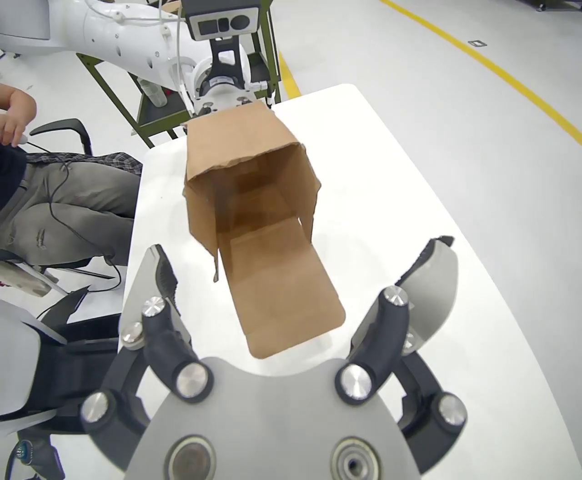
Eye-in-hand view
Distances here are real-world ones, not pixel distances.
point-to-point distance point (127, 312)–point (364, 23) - 2.979m
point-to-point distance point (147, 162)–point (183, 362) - 0.645m
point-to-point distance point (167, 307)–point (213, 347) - 0.302m
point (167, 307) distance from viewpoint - 0.083m
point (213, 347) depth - 0.336m
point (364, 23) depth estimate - 2.002m
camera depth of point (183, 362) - 0.064m
